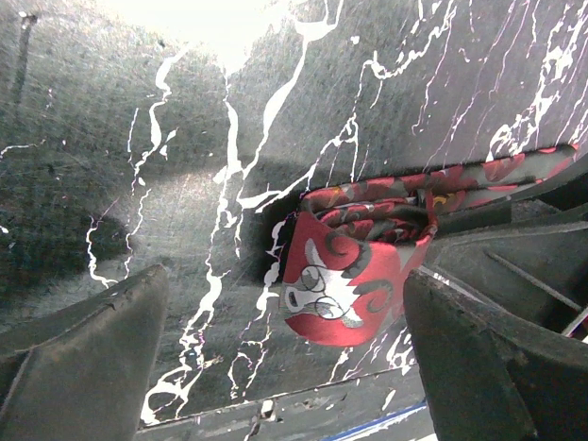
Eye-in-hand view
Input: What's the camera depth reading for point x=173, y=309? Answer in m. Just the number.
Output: 0.183
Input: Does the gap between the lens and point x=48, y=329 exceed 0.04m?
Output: Yes.
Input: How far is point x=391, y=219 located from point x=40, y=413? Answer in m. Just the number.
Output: 0.182
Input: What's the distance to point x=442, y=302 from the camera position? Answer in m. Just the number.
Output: 0.109
